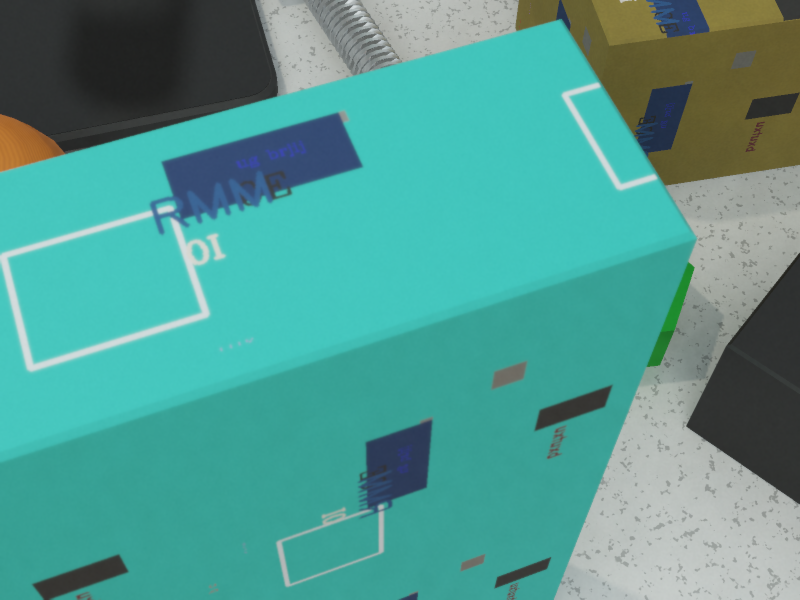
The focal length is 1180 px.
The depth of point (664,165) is 14.4 in.
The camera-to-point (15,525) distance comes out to 5.4 in.
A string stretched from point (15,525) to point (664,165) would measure 10.6 in.
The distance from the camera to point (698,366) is 13.4 in.
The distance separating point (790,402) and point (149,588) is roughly 7.0 in.
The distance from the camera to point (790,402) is 11.4 in.
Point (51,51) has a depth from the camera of 15.4 in.
